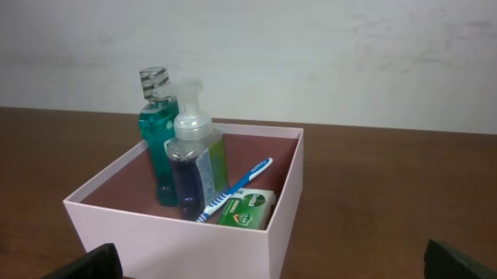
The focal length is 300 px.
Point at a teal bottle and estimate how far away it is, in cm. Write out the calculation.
Location: (159, 146)
Edge pixels: (157, 197), (158, 66)
Span in the image = √((158 - 157)² + (197 - 66)²) = 131 px
Physical span ≈ 17.0 cm
Distance = focal length × physical span / span in the image = 300 × 17.0 / 131 = 38.9 cm
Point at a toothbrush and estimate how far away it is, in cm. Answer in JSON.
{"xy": [240, 185], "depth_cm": 38.7}
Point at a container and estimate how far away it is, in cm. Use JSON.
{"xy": [184, 248], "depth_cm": 25.6}
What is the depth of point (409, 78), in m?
0.555
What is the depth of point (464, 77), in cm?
52.8
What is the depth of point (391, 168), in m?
0.462
